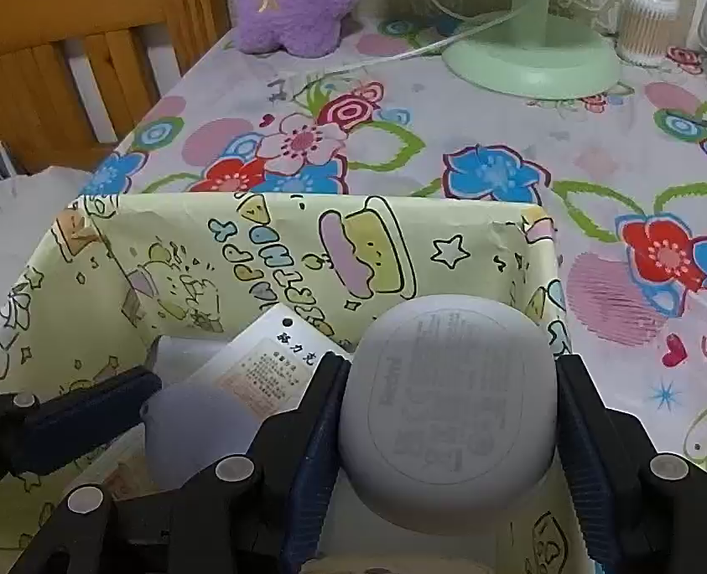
Find the distance between the surface at <397, 538> and the camera. Measure in millimetres. Number only.
=> 183
Please report the distance between the lens and the surface at <442, 279>. Measure in millimetres. Number only.
=> 189
depth of the surface at <80, 385>
Measure in millimetres. Number only.
=> 195
Taking the surface at <350, 514> as the reference, how far behind it is the surface at <339, 144> in depth? Measure in millimetres. Number only.
=> 171
Could you figure out which of the surface at <242, 272> and the surface at <457, 374> is farther away?
=> surface at <242, 272>
The surface at <242, 272> to the surface at <339, 144>, how far? Measure in millimetres. Number only.
=> 189
